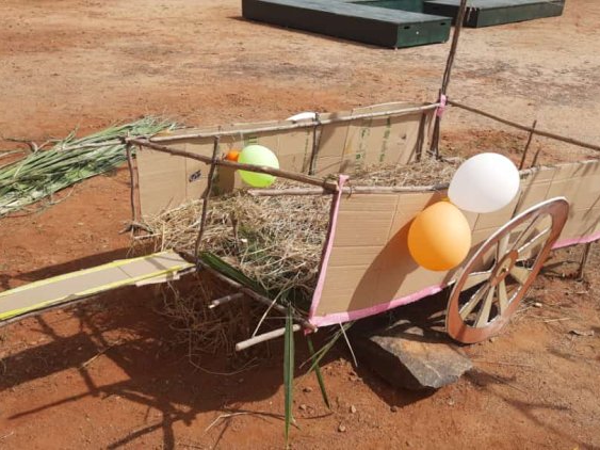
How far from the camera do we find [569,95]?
403 inches

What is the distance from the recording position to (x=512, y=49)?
1324cm

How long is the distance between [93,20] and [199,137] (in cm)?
1091

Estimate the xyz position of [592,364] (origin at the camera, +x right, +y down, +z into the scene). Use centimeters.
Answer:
(193, 92, 403)

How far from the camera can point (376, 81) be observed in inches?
397

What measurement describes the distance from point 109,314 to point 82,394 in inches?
28.1

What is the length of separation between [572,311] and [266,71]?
23.0ft

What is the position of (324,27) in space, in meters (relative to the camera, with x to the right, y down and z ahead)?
(0.53, -4.22, 13.30)

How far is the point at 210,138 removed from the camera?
4.17 metres

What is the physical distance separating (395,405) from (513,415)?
0.69 m

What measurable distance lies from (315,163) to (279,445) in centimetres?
229

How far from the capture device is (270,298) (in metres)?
3.42

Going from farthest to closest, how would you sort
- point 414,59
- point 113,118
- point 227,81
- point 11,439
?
point 414,59 > point 227,81 > point 113,118 > point 11,439

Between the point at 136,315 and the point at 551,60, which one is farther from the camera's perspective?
the point at 551,60

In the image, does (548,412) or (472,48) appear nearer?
(548,412)

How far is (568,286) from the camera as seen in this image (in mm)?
4877

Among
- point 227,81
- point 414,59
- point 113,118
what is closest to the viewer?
point 113,118

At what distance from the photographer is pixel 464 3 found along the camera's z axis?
4.88 metres

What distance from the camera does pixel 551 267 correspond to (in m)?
5.11

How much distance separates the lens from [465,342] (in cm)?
395

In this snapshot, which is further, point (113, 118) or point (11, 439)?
point (113, 118)

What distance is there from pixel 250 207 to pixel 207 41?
9041 mm

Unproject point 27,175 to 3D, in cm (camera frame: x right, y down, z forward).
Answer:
(-248, -45, 579)
